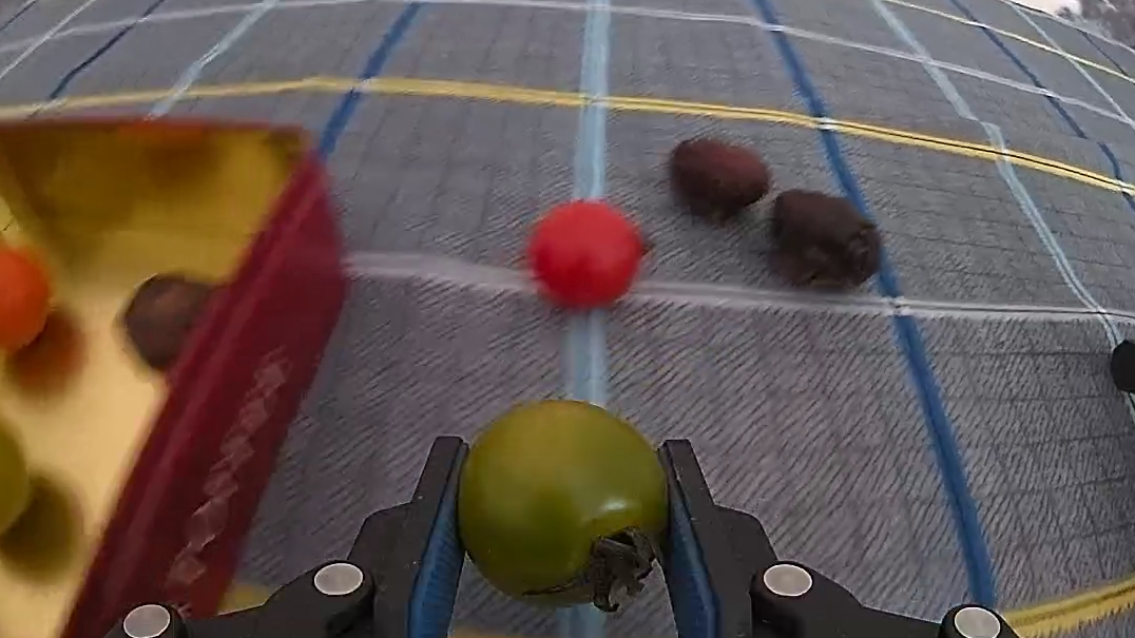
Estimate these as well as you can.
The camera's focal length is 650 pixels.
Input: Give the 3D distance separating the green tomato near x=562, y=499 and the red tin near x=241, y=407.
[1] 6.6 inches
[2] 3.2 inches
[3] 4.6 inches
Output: 2
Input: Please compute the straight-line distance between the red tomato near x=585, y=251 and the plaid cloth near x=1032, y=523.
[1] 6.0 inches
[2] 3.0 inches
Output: 1
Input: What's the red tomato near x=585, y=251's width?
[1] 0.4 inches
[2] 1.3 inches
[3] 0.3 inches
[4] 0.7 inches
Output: 2
